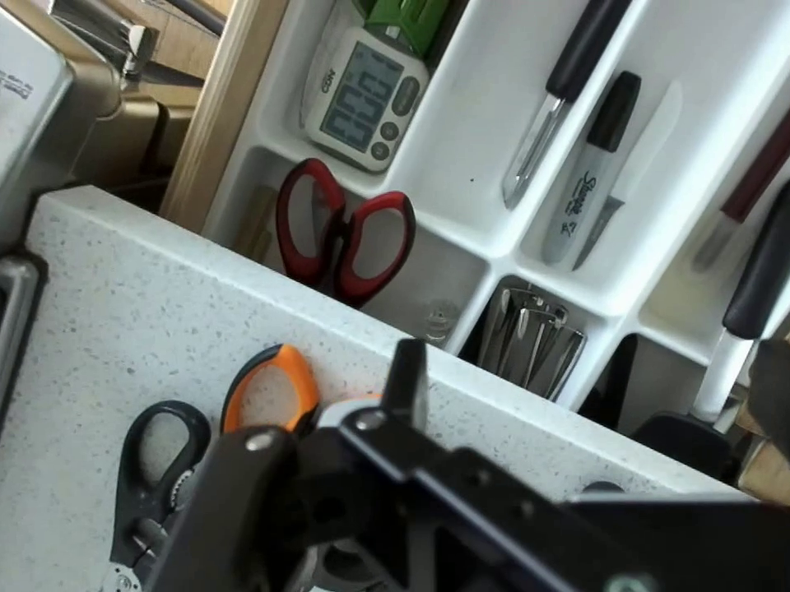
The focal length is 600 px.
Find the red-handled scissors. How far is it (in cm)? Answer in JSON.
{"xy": [343, 259], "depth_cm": 40.5}
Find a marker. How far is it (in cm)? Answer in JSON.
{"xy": [587, 185], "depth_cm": 41.9}
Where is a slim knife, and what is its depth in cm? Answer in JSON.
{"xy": [655, 132], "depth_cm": 41.8}
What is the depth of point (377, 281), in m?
0.411
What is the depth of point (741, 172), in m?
0.421
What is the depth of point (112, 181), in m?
0.340
